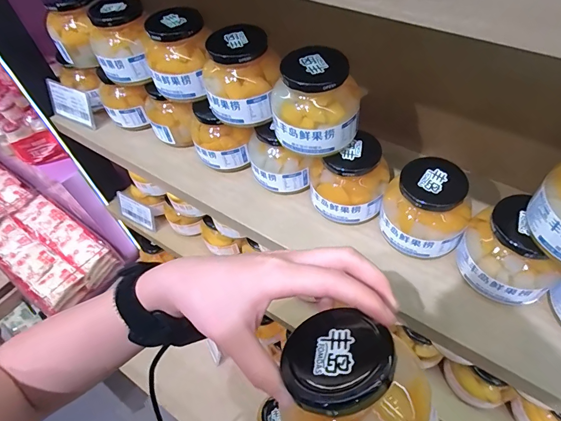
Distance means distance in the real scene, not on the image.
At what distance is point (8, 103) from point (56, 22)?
0.355m

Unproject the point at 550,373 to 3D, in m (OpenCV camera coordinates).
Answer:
(0.245, 0.148, 0.323)

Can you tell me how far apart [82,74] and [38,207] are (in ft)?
1.869

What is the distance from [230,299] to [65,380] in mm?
171

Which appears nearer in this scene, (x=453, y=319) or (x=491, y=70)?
(x=453, y=319)

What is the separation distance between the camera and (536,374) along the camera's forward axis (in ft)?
1.065

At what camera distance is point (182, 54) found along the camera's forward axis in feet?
1.404

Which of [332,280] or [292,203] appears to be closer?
[332,280]

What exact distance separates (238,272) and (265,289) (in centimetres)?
2.0

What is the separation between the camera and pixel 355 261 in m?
0.221

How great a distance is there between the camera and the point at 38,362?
0.285 m

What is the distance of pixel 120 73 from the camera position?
48.8 centimetres

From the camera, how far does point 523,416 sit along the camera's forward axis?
45.5 cm

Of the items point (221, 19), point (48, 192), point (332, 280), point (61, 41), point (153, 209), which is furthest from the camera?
point (48, 192)

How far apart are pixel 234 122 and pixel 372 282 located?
0.269 m

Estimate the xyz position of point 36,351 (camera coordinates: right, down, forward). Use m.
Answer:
(-0.184, 0.107, 0.288)

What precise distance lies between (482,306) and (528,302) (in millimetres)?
40

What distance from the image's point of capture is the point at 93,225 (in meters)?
0.916

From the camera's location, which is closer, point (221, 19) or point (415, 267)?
point (415, 267)

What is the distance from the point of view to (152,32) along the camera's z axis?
412mm

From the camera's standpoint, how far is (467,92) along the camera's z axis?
425 mm

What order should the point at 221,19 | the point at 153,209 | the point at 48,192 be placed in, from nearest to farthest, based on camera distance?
1. the point at 221,19
2. the point at 153,209
3. the point at 48,192

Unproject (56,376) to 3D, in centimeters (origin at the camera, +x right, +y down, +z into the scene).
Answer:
(-16.9, 12.6, 28.6)
